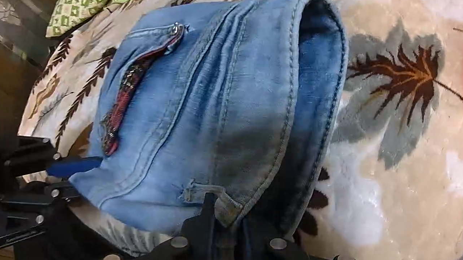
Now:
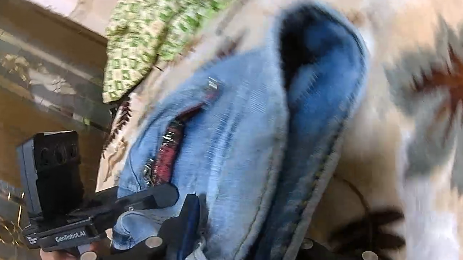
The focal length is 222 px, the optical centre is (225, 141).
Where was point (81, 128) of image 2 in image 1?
[17, 62]
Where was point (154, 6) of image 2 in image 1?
out of view
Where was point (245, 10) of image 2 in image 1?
out of view
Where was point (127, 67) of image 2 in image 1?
[78, 3]
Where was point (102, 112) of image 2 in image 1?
[39, 48]
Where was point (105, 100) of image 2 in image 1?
[48, 34]
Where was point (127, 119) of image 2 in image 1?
[64, 56]
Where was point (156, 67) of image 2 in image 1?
[106, 8]
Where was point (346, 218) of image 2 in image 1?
hidden
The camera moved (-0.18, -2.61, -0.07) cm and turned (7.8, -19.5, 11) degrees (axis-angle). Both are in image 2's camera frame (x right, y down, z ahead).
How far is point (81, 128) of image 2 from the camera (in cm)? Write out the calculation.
Same point in image 1: (17, 62)
Lens distortion: too large to triangulate
Estimated depth ≈ 100.9 cm
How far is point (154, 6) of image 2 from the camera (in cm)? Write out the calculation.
Same point in image 1: out of view, so can't triangulate
Estimated depth ≈ 53.7 cm
